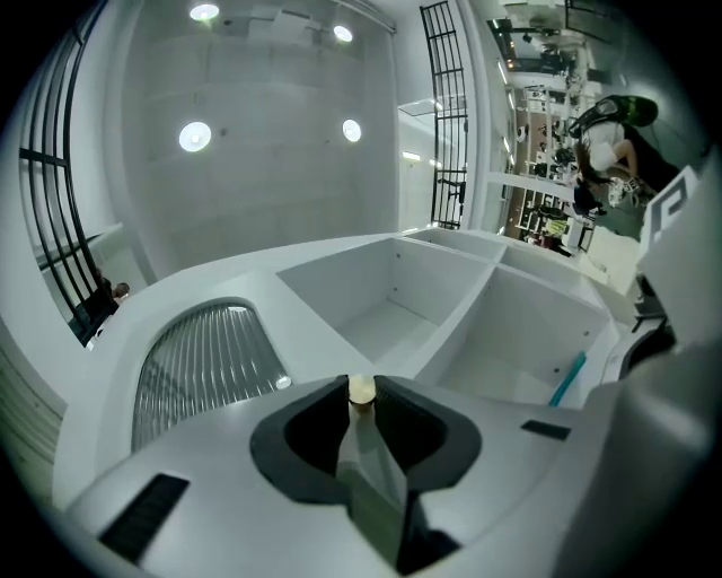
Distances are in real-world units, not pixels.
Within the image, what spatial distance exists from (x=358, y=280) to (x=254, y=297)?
0.315 m

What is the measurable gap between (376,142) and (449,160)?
2.244 metres

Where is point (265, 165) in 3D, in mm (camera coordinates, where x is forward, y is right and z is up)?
(3106, -2170, 2891)

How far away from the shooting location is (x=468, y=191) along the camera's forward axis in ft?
10.385

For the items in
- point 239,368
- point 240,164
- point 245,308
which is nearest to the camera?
point 239,368

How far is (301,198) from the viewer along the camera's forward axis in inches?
153.40

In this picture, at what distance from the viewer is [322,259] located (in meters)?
0.397

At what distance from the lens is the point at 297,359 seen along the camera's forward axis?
14.5 cm

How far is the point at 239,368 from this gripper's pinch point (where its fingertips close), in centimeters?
13.0

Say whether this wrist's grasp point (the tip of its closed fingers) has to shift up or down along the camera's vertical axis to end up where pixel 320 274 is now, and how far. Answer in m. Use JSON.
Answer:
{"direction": "up", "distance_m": 0.092}

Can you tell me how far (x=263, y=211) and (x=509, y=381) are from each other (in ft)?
15.488

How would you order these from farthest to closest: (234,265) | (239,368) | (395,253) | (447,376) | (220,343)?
(234,265)
(395,253)
(447,376)
(220,343)
(239,368)

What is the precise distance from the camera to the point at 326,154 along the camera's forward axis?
3606 millimetres

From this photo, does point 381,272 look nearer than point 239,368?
No

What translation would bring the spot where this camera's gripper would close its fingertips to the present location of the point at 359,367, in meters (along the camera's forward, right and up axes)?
(0.028, -0.009, -0.012)

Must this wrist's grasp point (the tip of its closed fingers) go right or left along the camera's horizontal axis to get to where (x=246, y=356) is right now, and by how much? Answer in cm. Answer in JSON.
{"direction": "left", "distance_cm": 12.5}

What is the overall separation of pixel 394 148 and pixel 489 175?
263.9cm

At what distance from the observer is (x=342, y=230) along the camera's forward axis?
4.835 metres

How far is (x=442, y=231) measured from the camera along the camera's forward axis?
669 mm

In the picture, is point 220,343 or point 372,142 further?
point 372,142

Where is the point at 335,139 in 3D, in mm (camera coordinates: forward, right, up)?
(3487, -621, 3870)

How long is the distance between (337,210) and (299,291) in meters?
4.713

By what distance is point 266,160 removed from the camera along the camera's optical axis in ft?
10.074

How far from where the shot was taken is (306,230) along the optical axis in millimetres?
4339

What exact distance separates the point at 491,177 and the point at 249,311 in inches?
180.44

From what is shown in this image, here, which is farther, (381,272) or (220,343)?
(381,272)

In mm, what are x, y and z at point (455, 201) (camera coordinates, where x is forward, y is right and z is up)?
(3968, 2587, 2426)
